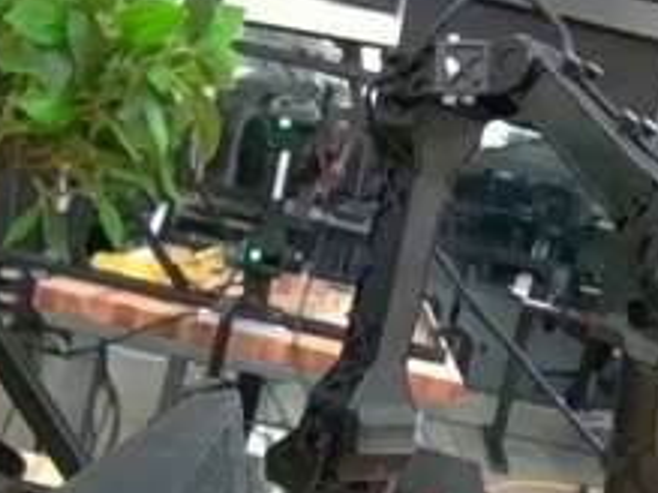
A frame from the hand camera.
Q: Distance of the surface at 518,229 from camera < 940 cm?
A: yep
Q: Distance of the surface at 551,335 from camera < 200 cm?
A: nope
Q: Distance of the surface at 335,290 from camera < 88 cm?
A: nope
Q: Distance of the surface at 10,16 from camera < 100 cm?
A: yep
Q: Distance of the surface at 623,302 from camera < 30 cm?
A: nope
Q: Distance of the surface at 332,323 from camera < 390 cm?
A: yep
